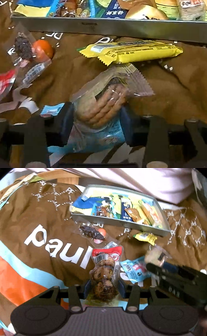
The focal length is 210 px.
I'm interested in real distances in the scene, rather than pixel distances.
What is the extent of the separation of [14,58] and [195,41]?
24.8cm

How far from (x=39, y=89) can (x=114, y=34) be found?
128mm

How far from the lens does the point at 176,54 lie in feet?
0.756

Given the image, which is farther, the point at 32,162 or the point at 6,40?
the point at 6,40

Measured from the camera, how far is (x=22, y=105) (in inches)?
8.40

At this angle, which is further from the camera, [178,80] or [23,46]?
[23,46]

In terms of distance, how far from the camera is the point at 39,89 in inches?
9.20

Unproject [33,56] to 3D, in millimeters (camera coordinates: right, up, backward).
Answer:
(-92, 35, -257)

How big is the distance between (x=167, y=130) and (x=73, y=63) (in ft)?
0.651

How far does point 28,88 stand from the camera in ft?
0.769

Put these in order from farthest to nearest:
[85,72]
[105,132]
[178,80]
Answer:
[85,72], [178,80], [105,132]

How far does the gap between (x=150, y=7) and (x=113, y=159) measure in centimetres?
20.3

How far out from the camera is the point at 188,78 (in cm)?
20.6

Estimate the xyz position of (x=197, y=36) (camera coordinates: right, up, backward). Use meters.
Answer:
(0.117, 0.056, -0.231)

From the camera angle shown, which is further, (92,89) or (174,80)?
(174,80)

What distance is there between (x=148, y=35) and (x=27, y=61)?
6.47 inches

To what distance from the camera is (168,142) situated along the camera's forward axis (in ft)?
0.244

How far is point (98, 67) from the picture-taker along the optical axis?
0.832 feet

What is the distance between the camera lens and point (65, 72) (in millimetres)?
258

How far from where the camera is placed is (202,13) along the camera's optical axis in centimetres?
24.1

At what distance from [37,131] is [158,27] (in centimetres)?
20.7

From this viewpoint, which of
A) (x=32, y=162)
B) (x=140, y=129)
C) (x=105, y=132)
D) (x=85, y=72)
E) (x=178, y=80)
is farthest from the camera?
(x=85, y=72)

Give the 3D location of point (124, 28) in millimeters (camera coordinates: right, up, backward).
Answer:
(28, 73, -264)
